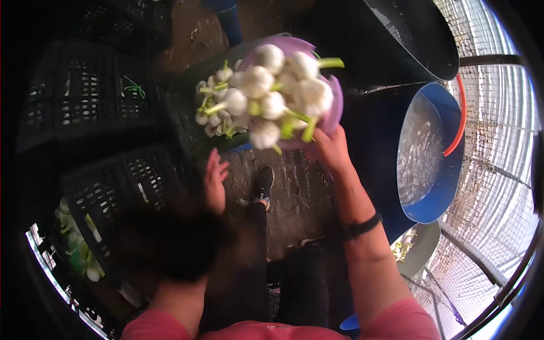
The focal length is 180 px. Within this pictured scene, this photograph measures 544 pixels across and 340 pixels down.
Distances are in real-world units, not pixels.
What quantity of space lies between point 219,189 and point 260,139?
0.517ft

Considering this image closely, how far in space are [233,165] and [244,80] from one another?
59.7cm

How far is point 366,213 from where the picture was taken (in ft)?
0.96

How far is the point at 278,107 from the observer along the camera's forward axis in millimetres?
275

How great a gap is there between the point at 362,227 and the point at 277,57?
13.33 inches

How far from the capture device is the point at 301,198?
918 millimetres

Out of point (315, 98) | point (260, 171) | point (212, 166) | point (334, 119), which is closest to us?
point (315, 98)

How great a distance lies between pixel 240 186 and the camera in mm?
868

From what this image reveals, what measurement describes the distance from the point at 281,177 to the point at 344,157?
57.6cm

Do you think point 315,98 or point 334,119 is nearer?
point 315,98

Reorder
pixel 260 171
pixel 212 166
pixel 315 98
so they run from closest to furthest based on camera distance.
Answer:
pixel 315 98 → pixel 212 166 → pixel 260 171

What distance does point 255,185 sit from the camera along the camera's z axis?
865 mm

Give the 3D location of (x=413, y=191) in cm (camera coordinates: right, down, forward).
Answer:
(64.9, 7.5, 66.5)

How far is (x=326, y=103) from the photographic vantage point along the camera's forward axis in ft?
0.85

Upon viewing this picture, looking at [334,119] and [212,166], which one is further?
[212,166]

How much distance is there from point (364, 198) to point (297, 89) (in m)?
0.23

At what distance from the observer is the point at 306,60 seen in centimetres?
24.2

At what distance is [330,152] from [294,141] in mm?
94

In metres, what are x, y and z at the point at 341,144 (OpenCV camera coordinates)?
(0.117, -0.060, 0.316)

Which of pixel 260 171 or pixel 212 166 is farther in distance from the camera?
pixel 260 171

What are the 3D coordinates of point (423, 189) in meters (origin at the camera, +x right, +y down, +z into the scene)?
(0.729, 0.072, 0.665)

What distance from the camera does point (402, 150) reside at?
1.994 ft

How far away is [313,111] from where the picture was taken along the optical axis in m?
0.27
